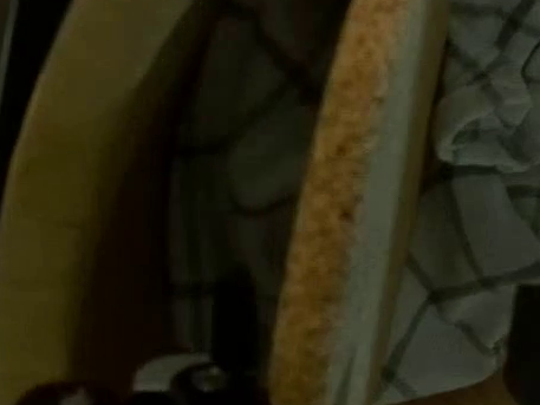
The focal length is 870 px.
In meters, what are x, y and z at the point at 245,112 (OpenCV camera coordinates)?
(-0.006, -0.022, 0.214)

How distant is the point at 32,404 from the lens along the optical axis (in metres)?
0.114

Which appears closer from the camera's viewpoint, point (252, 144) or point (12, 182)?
point (12, 182)

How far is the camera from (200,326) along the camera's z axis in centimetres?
23.5

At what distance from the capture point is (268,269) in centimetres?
22.5

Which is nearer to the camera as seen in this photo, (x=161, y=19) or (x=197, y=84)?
(x=161, y=19)

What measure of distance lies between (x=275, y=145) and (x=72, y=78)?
0.281 ft

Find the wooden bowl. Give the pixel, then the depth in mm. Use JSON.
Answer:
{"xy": [65, 132], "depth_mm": 138}

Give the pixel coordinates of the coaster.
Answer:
(366,144)

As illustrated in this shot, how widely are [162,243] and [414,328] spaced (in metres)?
0.112

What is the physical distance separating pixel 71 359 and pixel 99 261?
1.8 centimetres

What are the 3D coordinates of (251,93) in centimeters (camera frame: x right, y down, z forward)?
(-0.5, -2.6, 21.3)

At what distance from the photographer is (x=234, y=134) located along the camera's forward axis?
8.55 inches

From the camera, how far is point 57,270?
0.145 metres

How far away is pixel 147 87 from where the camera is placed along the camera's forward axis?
5.89 inches

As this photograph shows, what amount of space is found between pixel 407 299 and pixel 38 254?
0.183 m

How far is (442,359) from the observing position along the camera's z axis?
30.3 cm

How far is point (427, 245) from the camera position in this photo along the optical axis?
296 mm
